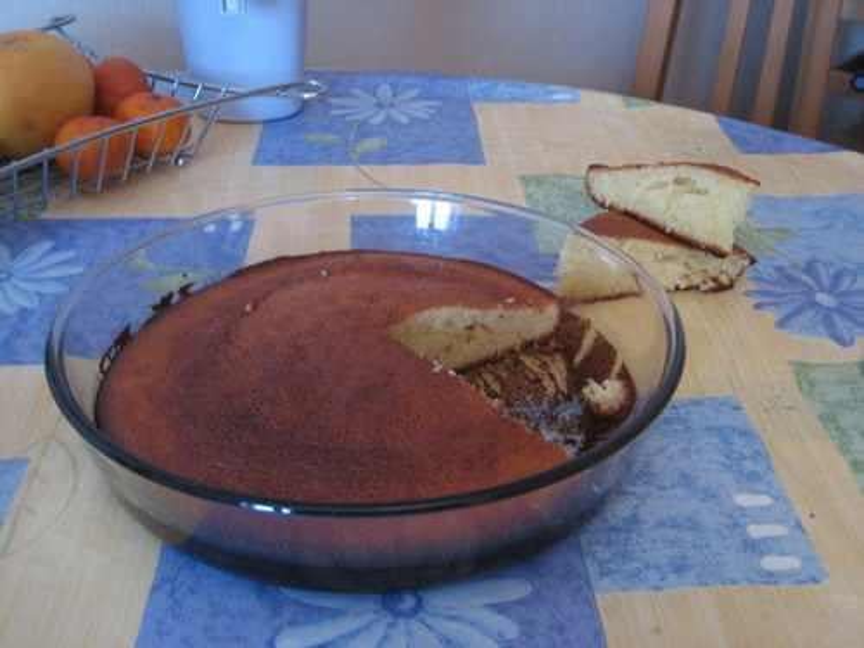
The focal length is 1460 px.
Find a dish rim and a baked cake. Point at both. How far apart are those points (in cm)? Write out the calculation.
Dish rim: at (367, 510), depth ≈ 56.2 cm
Baked cake: at (362, 382), depth ≈ 66.9 cm
Gap in the image plane ≈ 4.5 cm
Depth gap = 66.9 - 56.2 = 10.7 cm
Total distance = sqrt(gap in the image plane^2 + depth gap^2) = sqrt(4.5^2 + 10.7^2) = 11.6 cm
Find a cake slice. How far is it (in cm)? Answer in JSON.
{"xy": [645, 253], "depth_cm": 83.0}
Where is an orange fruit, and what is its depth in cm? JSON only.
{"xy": [94, 147], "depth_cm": 89.9}
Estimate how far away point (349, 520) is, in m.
0.569
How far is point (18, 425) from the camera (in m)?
0.698
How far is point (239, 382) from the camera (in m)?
0.671
